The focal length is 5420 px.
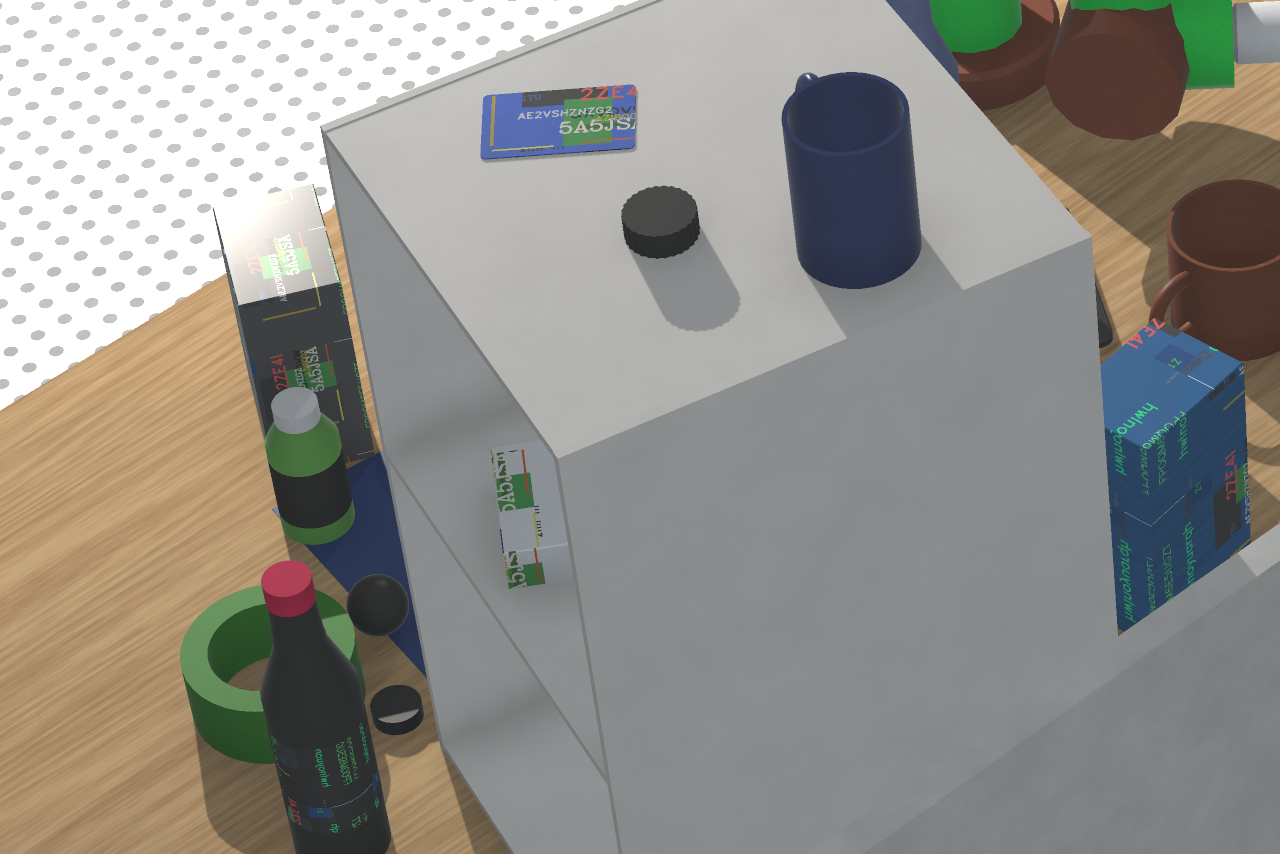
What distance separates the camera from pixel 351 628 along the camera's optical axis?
3398 millimetres

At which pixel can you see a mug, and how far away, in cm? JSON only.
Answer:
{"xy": [851, 179], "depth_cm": 283.2}

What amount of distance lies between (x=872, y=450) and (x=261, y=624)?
2.099 ft

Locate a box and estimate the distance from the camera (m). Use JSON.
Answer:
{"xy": [1172, 465], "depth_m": 3.289}

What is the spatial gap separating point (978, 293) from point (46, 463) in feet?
3.049

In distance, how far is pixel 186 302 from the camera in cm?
370.7

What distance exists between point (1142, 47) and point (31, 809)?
0.895 metres

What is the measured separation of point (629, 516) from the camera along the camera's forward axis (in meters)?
2.867

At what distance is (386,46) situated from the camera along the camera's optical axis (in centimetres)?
485.7

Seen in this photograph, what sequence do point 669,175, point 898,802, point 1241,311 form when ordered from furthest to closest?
point 1241,311 > point 669,175 > point 898,802

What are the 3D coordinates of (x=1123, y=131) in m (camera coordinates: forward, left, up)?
(3.661, -0.327, 0.200)

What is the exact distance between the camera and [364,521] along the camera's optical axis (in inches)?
139.13

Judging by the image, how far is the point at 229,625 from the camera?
3.420 m

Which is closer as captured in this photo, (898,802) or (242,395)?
(898,802)

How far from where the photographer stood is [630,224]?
291.9 centimetres

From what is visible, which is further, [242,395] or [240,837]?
[242,395]

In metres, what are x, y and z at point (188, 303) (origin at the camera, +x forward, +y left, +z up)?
(3.707, 0.309, 0.084)

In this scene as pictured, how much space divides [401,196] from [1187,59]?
833 millimetres

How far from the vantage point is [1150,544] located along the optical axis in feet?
10.868
